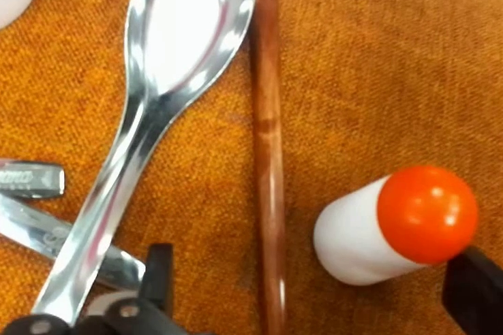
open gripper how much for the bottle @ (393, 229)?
1.1 inches
